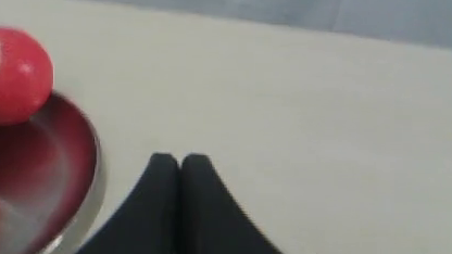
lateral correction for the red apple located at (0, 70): Left
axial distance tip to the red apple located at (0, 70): 12 in
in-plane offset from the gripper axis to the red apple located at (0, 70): 5 in left / 4 in down
